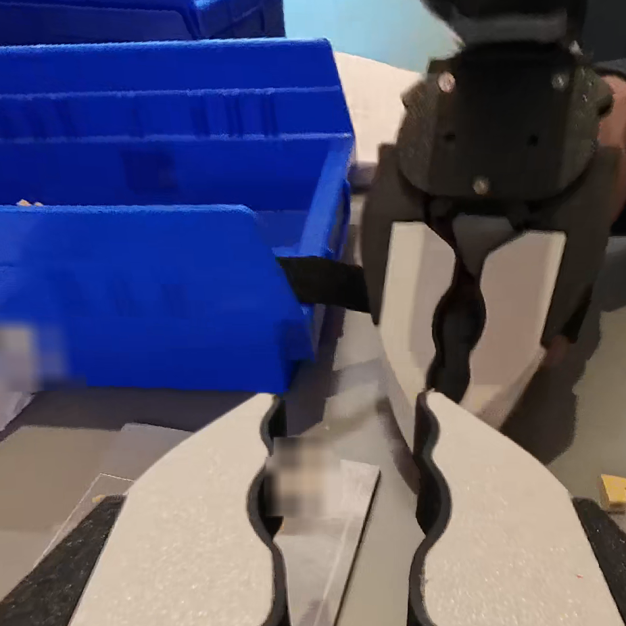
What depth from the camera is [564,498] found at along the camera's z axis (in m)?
0.085

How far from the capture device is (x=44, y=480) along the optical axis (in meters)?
0.245

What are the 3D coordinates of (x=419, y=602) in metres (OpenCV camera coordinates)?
(0.014, 0.039, 0.066)

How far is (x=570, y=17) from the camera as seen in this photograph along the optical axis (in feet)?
0.592

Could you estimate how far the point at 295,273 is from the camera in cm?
25.6

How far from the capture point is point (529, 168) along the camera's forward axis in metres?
0.207

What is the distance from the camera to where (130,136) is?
42.0cm

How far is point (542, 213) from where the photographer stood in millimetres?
205

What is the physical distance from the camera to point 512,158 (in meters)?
0.210

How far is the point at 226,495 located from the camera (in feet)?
0.293

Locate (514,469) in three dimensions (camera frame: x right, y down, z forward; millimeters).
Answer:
(37, 29, 93)
